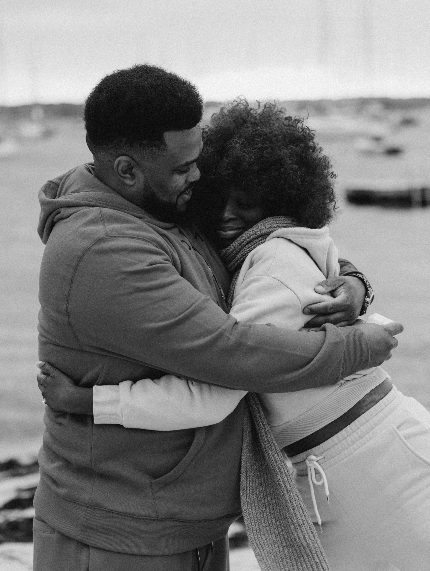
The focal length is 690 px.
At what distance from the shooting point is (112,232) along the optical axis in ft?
4.99

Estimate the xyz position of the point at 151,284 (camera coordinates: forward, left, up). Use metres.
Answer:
(1.48, 0.14, 0.00)

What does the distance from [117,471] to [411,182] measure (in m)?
21.4

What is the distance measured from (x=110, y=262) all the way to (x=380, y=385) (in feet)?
2.62

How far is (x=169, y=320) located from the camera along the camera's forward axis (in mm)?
1464

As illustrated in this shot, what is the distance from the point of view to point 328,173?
6.46ft

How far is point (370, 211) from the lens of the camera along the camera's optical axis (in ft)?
65.1

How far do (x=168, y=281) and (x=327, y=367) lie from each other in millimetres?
425

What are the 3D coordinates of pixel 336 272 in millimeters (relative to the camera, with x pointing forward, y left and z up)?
(1937, -341, 37)

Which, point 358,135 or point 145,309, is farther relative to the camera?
point 358,135

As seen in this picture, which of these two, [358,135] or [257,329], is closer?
[257,329]

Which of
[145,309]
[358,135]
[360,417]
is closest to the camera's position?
[145,309]

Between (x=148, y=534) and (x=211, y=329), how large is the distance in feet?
1.69

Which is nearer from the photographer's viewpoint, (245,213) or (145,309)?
(145,309)

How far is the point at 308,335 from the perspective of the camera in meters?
1.60

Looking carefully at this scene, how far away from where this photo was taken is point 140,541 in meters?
1.59

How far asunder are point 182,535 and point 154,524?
8 cm

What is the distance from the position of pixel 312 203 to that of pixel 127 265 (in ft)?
2.02

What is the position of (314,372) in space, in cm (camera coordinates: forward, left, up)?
(158, -23, -20)

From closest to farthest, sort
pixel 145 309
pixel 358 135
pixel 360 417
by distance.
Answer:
pixel 145 309 → pixel 360 417 → pixel 358 135

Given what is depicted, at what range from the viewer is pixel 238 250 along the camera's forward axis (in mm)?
1832

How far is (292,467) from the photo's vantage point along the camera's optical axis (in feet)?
6.64

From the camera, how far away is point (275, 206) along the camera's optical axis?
1880 mm
